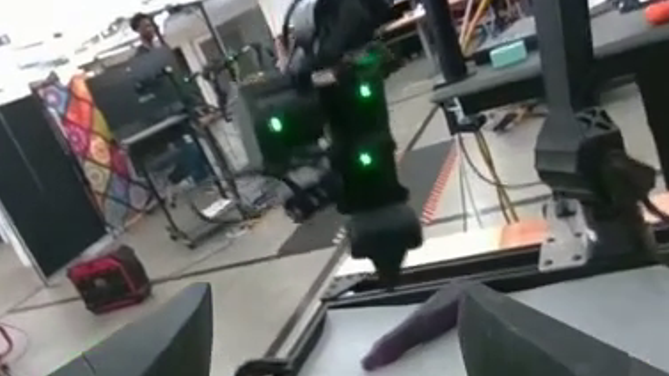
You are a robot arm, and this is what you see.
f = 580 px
Looking at this photo, is the point at [306, 133] farther from the camera than the point at [165, 103]? True or false?
False

From this vantage point, how far off is the point at [611, 275], in cm? A rough figure will do. Number only.
63

depth of the point at [471, 107]
(in cm) A rough figure will do. Number only.
114

Tell me the distance from the viewpoint to the point at [568, 279]. (in cm) A rough figure will do. Number only.
65

Check if the point at [565, 355] is closer to camera than the point at [277, 297]. True or false?
True

Distance, the point at [306, 133] to the point at [165, 103], in cm? A rough figure will do. Number only.
372

